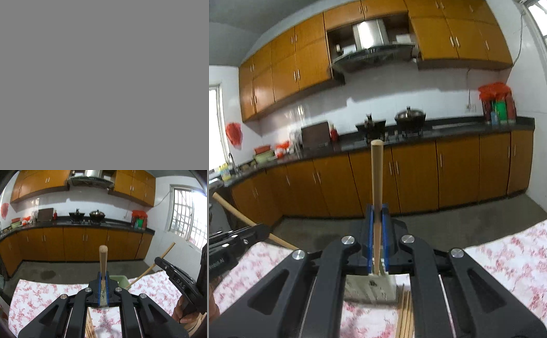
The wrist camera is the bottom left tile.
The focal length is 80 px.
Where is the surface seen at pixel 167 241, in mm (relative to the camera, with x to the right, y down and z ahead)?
(1364, -258, 1265)

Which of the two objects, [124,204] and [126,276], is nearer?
[126,276]

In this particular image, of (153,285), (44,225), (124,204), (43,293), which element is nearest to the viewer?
(43,293)

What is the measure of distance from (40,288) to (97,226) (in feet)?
3.936

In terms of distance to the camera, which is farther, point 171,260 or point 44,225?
point 171,260

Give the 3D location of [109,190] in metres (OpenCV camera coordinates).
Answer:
(0.141, -1.415, 1.350)

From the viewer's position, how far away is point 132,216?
1.840 meters

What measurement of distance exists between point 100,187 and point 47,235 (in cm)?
148.8

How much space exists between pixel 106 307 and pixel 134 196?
1886 millimetres

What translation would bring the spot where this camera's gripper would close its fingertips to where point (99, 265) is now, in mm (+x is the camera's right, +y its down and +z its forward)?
(-89, 196, 1491)

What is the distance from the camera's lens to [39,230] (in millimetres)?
1006

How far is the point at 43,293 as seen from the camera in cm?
27.5

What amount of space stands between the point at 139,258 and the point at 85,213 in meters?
1.709

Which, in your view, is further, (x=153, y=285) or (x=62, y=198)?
(x=62, y=198)

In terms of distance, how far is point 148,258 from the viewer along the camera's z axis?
1.838 m

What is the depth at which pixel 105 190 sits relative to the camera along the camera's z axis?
1.421 meters

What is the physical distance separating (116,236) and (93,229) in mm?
448

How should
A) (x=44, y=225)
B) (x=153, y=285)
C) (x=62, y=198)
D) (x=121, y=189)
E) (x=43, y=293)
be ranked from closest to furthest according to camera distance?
(x=43, y=293) → (x=153, y=285) → (x=44, y=225) → (x=121, y=189) → (x=62, y=198)

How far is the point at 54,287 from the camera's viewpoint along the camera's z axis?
327 mm

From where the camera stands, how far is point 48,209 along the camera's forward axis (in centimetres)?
125.6

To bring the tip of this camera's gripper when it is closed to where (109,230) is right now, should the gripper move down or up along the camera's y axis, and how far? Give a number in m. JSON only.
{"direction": "up", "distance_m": 0.457}

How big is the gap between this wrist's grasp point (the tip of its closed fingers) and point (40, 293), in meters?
0.374

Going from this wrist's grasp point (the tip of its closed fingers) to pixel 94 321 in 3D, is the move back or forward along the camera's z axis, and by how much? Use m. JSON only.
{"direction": "forward", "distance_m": 0.100}

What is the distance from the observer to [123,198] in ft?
5.246

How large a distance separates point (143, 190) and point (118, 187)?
66.0cm

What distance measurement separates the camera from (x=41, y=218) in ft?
4.182

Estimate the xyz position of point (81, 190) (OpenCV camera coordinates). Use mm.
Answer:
(-477, -1397, 1309)
